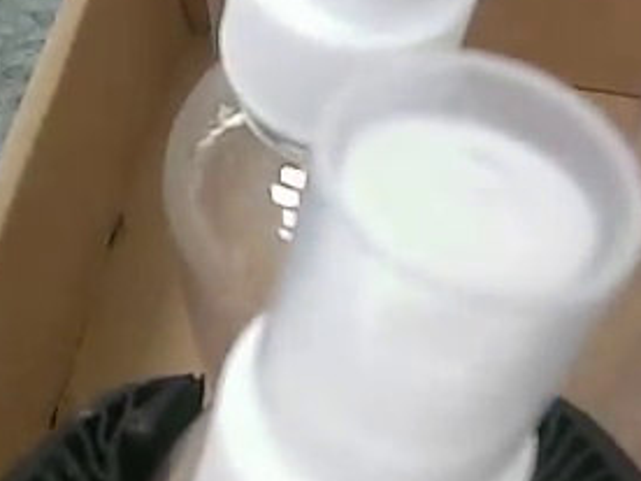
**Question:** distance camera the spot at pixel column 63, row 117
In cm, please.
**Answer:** 18.1

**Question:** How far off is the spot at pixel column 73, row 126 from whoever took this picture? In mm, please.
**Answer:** 185

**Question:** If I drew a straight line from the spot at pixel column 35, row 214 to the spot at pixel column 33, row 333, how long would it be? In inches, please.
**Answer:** 0.8

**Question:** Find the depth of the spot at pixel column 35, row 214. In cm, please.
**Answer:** 17.6

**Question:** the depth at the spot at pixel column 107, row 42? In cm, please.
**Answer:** 19.5

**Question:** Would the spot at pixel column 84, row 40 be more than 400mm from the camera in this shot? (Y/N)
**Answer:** N

